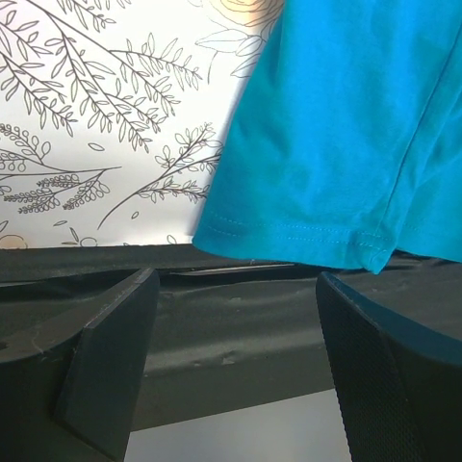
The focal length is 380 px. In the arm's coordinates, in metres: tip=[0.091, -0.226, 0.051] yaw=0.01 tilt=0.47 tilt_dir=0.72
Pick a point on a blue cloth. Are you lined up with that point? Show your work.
Blue cloth: pixel (393, 119)
Going straight down, the gripper lands at: (212, 242)
Gap right in the image ≈ 0.083 m
Gap up in the image ≈ 0.049 m
Image right, in the arm's axes = (cos(yaw), sin(yaw)) = (cos(0.01), sin(0.01)) = (1.000, 0.010)
Image up, in the arm's axes = (-sin(yaw), cos(yaw)) = (-0.010, 1.000)
Move = gap right × image right + gap up × image up = 0.083 × (1.000, 0.010) + 0.049 × (-0.010, 1.000) = (0.083, 0.050) m
Target = tip + move = (0.091, -0.226) + (0.083, 0.050) = (0.174, -0.176) m
Length of the move = √(0.083² + 0.050²) = 0.097 m
Lined up (within 0.02 m)? 0.097 ≥ 0.02, so no
